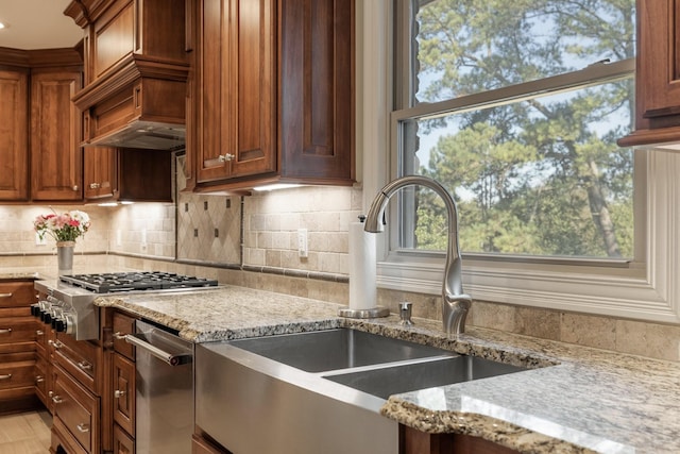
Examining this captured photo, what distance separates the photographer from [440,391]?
107 cm

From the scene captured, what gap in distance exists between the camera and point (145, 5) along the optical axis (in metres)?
2.91

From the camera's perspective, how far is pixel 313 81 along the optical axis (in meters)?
2.23

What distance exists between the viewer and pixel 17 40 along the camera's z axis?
14.7ft

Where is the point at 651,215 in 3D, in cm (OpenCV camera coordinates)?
(72, -3, 141)

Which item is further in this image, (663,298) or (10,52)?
(10,52)

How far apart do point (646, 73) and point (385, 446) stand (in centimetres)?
77

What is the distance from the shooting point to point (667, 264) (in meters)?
1.37

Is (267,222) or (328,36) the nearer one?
(328,36)

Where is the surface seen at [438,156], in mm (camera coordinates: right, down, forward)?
(343, -245, 2145)

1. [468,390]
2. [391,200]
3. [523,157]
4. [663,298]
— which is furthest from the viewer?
[391,200]

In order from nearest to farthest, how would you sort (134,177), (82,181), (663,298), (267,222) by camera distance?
(663,298)
(267,222)
(134,177)
(82,181)

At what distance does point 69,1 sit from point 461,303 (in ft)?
10.7

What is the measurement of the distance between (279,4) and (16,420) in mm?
3555

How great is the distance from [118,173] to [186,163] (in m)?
1.31

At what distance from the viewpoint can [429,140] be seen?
2.17m

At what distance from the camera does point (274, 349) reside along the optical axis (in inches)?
72.4

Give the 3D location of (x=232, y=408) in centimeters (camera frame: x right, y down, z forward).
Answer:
(-27, 46, 154)

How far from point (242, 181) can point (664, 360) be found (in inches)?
62.8

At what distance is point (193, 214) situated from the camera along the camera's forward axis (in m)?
3.66

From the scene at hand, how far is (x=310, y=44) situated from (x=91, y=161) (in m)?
2.95

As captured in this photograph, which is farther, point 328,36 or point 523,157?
point 328,36

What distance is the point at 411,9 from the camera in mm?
2211
